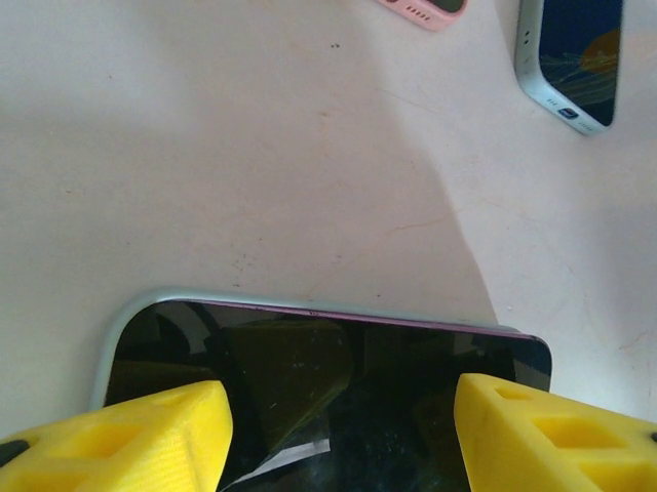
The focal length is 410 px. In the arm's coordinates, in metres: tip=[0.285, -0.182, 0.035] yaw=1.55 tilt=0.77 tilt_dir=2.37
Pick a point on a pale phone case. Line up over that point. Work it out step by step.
Pale phone case: at (436, 21)
Where the gripper would land: (289, 376)
Offset right in the picture ~ 0.058 m
Offset up in the picture ~ 0.123 m
Picture right, in the arm's axes = (cos(yaw), sin(yaw)) = (cos(1.55), sin(1.55)) = (0.021, 1.000)
Picture up, in the arm's axes = (-sin(yaw), cos(yaw)) = (-1.000, 0.021)
Move = offset right * picture right + offset up * picture up = 0.058 * (0.021, 1.000) + 0.123 * (-1.000, 0.021) = (-0.122, 0.061) m
Goal = tip + move = (0.285, -0.182) + (-0.122, 0.061) = (0.163, -0.121) m
Length of the move = sqrt((-0.122)**2 + 0.061**2) = 0.136 m
Lined up before moving (within 0.02 m)? 0.136 >= 0.02, so no
